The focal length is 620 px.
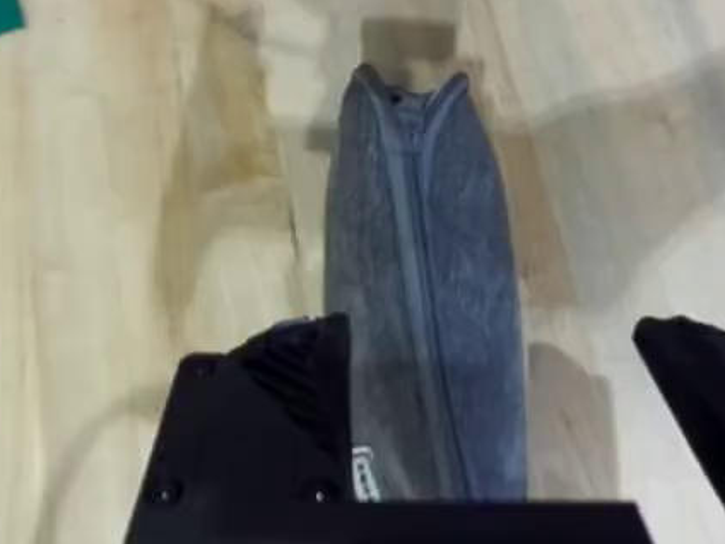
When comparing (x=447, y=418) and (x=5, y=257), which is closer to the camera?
(x=447, y=418)

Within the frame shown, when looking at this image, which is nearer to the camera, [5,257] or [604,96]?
[5,257]

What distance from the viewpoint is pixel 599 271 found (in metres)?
0.32

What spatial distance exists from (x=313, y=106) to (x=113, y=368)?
175mm

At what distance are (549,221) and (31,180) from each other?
10.97 inches

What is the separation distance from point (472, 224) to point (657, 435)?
14.4 centimetres

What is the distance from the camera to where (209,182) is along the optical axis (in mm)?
335

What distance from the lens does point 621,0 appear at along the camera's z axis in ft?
1.20

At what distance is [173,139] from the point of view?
13.45 inches

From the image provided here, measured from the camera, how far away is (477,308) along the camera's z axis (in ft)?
0.82

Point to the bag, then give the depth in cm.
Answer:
(428,277), 22.9 cm

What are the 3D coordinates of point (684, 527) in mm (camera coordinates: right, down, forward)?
(151, 120, 292)

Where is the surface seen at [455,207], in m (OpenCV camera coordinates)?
(0.038, -0.026, 0.255)

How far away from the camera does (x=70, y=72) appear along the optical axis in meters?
0.35

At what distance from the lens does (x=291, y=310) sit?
317 millimetres

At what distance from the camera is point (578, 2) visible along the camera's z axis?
365mm

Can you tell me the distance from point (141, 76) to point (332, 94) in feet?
0.36

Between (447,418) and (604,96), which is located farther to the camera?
(604,96)
